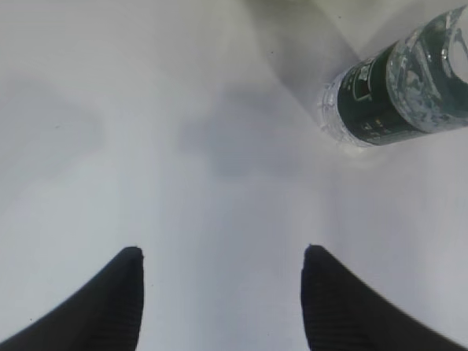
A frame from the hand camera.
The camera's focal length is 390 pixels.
wrist cam up-down from the gripper's centerline to the bottle at pixel x=403, y=94:
Up by 1.6 inches
fingertip-to-bottle at pixel x=403, y=94 lateral offset:
Right by 3.5 inches
tool tip to the bottle at pixel x=403, y=94 along axis:
3.7 inches
